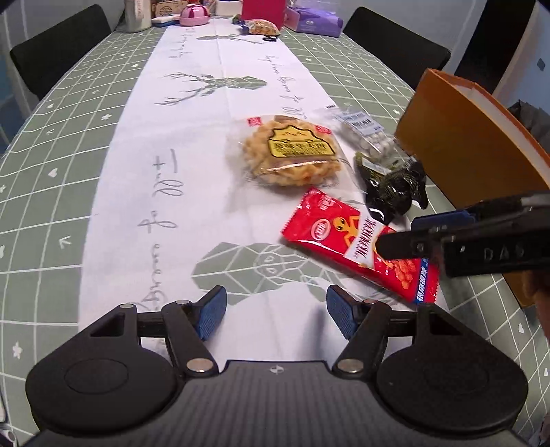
The distance between the lens and the spot at pixel [152, 46] is 16.5 inches.
The estimated depth of the spot at pixel [208, 276] from the camera is 6.9 inches.
The spot at pixel [161, 133] lies at roughly 9.8 inches from the camera.
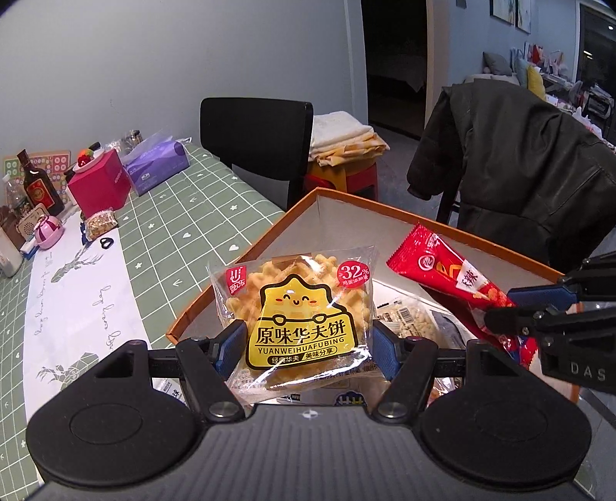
The distance between the lens and the spot at pixel [387, 172] is 74.2 inches.
The estimated depth of the spot at pixel [416, 199] from the camera is 64.4 inches.
The spot at pixel [272, 93] lies at roughly 38.1 inches from the camera.
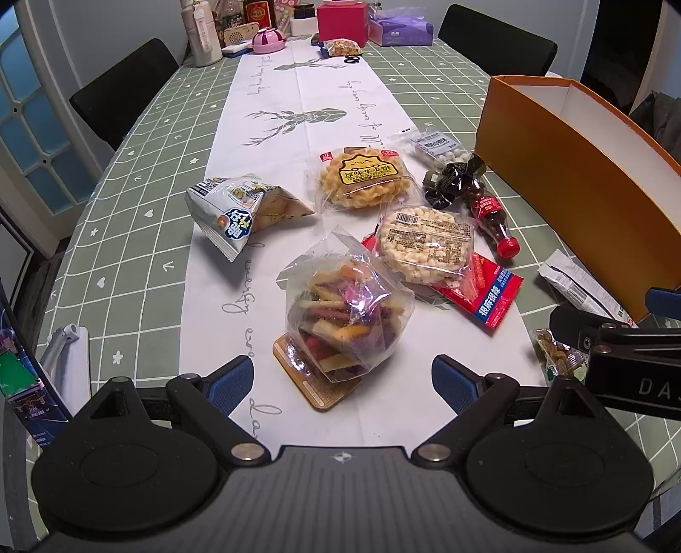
The distance between the lens and the spot at pixel [196, 143] is 16.6 inches.
The estimated depth of the spot at pixel [161, 314] from the camera is 10.5 inches.
The spot at pixel [399, 285] lies at roughly 8.0 inches from the camera.
